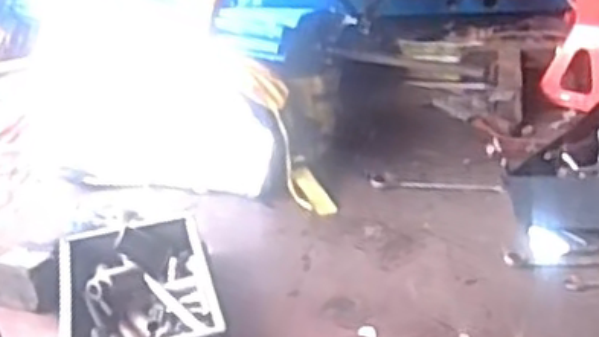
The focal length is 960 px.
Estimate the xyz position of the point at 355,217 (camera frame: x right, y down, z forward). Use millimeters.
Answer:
(90, 77, 1528)

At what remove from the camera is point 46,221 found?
5.348 feet

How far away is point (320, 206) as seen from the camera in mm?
1563

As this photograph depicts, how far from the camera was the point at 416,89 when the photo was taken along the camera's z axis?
1990mm

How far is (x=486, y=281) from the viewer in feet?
4.288

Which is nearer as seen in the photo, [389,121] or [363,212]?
[363,212]

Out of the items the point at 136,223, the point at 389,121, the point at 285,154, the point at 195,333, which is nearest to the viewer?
the point at 195,333

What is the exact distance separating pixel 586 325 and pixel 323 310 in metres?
0.344

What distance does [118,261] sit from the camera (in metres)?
1.401

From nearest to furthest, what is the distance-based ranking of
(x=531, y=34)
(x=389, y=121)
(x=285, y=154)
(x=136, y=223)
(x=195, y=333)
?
(x=195, y=333), (x=136, y=223), (x=285, y=154), (x=389, y=121), (x=531, y=34)

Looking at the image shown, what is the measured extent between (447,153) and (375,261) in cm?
36.3

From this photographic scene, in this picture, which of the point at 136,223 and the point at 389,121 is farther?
the point at 389,121

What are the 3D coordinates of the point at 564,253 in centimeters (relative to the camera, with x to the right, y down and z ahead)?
(37.4, 12.0, 134.9)

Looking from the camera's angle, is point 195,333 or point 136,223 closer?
point 195,333

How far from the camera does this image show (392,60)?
1.992 metres

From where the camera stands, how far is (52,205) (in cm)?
170.9

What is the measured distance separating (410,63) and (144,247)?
31.74 inches

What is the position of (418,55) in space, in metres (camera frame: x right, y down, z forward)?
(0.256, -0.243, 2.075)

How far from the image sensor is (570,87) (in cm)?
179.6

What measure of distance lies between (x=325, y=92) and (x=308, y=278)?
39.6 cm

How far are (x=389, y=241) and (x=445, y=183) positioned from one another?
18.9 centimetres

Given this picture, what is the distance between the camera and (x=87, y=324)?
4.136 feet

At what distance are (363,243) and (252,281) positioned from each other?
0.187 m
